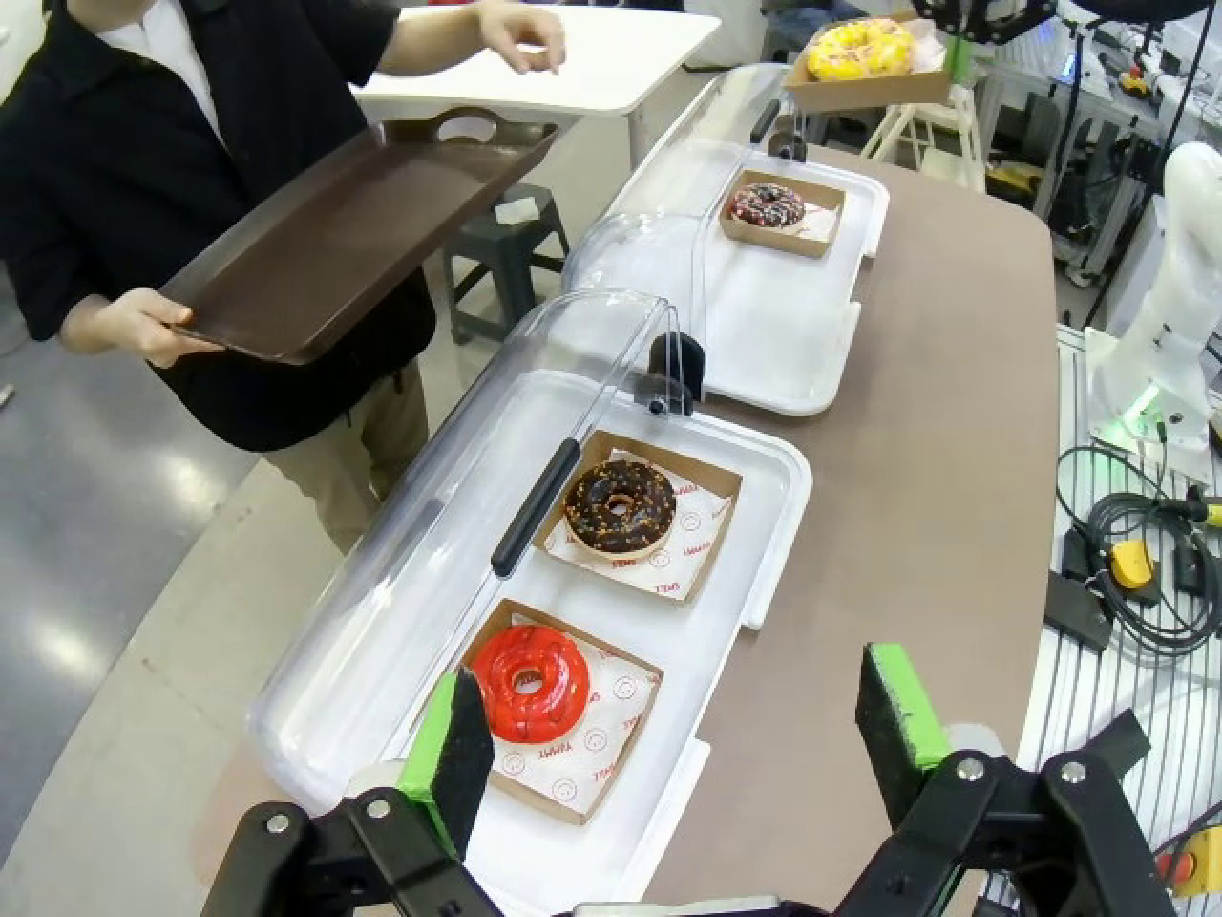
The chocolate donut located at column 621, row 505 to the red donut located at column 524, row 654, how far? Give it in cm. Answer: approx 16.1 cm
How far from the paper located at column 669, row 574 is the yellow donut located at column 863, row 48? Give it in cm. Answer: Roughly 47.3 cm.
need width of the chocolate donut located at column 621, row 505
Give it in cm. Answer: Close to 9.6 cm.
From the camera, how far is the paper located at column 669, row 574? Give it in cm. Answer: It's 56.7 cm away.
